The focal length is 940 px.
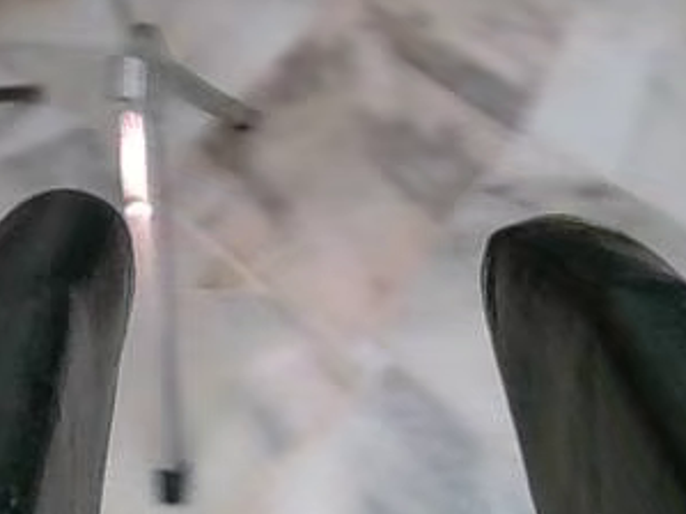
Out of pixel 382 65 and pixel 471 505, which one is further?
pixel 382 65

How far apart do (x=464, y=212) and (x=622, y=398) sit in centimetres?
94.3

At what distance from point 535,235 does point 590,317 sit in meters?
0.020

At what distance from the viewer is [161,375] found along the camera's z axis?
0.796m

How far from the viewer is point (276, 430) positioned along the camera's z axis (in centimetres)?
87.2

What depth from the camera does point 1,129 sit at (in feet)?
3.664

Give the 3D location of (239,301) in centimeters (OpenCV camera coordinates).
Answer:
(-10.7, 4.7, 95.3)

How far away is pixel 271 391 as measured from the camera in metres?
0.895

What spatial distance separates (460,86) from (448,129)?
73 millimetres

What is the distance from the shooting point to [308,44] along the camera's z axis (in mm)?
1180

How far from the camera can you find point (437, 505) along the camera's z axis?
0.830 metres

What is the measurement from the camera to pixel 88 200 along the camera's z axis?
100 mm

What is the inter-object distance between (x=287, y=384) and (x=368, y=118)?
14.06 inches

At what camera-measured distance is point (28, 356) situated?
6.6 centimetres

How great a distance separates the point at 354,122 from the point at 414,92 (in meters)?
0.085

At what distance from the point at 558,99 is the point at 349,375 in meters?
0.431

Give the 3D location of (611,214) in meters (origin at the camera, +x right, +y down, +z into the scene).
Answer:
(0.277, -0.044, 1.000)

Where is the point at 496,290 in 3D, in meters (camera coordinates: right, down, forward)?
(0.017, 0.004, 0.110)

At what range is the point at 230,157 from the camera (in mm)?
1069
